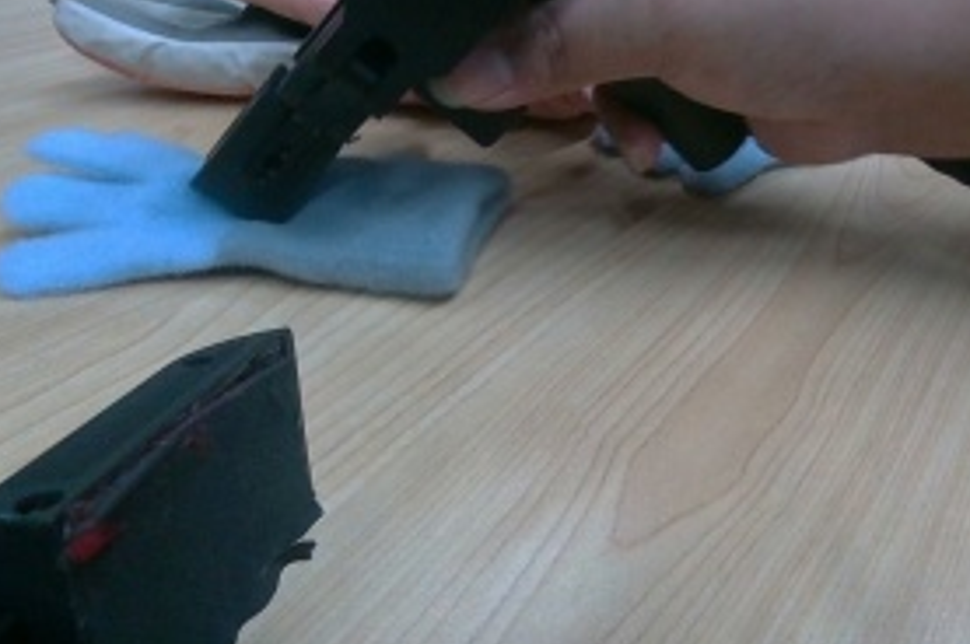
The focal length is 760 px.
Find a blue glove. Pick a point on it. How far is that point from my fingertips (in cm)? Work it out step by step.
Where the fingertips would meet: at (667, 387), depth: about 11.4 cm
Blue glove: at (386, 232), depth: about 21.4 cm
Ahead = object depth - fingertip depth = 21.4 - 11.4 = 10.0 cm
Right of the fingertips: about -7.0 cm
Down from the fingertips: about -3.7 cm
Total distance = sqrt(ahead^2 + right^2 + down^2) = sqrt(10.0^2 + (-7.0)^2 + (-3.7)^2) = 12.8 cm
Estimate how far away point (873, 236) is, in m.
0.253
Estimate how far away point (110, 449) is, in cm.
6.5
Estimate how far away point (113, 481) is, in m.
0.063
